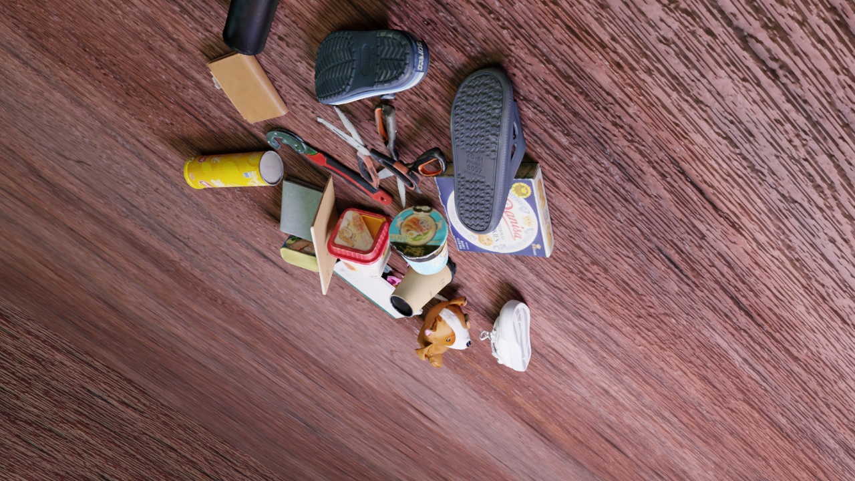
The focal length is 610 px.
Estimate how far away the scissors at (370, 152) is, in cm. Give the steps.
Edges: (333, 108), (419, 181)
Physical size parallel to the image plane ≈ 19.5 cm
Apparent size = √((419 - 333)² + (181 - 108)²) = 113 px
Distance = focal length × physical size / apparent size = 610 × 19.5 / 113 = 105.3 cm
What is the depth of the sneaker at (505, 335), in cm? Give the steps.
Edges: (513, 299), (513, 369)
Physical size parallel to the image plane ≈ 15.1 cm
Apparent size = 369 - 299 = 70 px
Distance = focal length × physical size / apparent size = 610 × 15.1 / 70 = 131.6 cm
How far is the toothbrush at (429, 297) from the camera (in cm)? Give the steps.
Edges: (388, 277), (452, 279)
Physical size parallel to the image plane ≈ 14.3 cm
Apparent size = √((452 - 388)² + (279 - 277)²) = 64 px
Distance = focal length × physical size / apparent size = 610 × 14.3 / 64 = 136.3 cm
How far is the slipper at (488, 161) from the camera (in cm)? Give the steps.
Edges: (481, 68), (489, 233)
Physical size parallel to the image plane ≈ 26.1 cm
Apparent size = √((489 - 481)² + (233 - 68)²) = 165 px
Distance = focal length × physical size / apparent size = 610 × 26.1 / 165 = 96.5 cm
